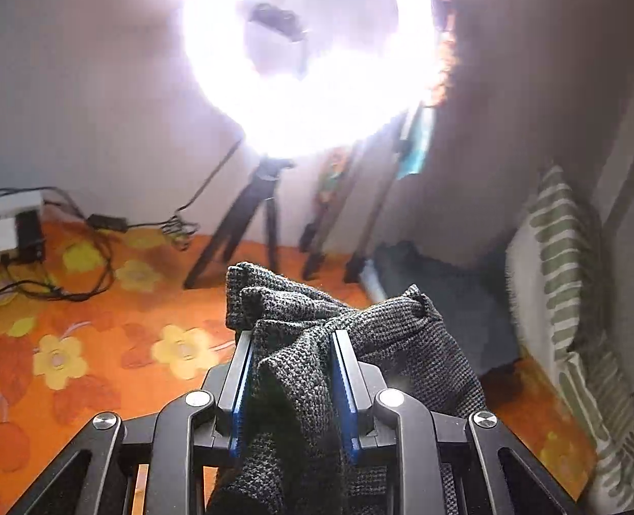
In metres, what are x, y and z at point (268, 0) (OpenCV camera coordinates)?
(-0.054, -0.319, 0.292)

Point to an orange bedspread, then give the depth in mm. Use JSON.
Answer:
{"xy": [45, 352], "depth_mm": 223}

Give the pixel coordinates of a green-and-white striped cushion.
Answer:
[571,301]

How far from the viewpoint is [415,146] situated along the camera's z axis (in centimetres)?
42.3

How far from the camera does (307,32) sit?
0.33m

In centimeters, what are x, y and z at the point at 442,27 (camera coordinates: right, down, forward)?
(18.0, -31.5, 32.3)

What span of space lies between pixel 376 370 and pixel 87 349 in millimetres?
307

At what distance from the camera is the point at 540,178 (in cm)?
67.4

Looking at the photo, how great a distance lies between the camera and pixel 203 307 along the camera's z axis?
1.221 ft

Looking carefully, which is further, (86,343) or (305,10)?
(305,10)

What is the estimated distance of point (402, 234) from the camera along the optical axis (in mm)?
632

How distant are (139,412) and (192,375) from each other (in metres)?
0.07

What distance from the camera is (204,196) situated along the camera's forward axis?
0.46 meters

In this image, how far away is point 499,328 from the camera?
1.500ft

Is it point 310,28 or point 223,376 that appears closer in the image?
point 223,376

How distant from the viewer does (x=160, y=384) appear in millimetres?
265

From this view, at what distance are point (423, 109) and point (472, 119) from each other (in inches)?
7.72

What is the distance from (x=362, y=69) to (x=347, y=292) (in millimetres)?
344
